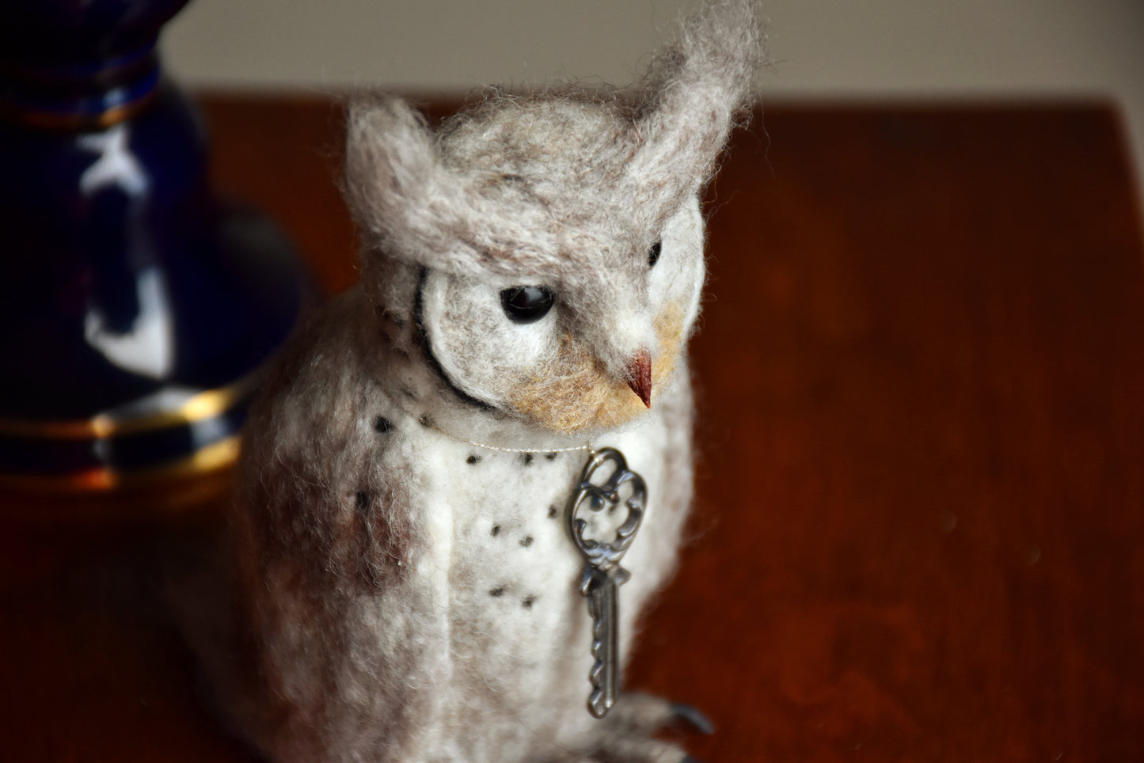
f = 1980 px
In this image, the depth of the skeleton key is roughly 30.0 cm.
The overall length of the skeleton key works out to 4.1 cm.
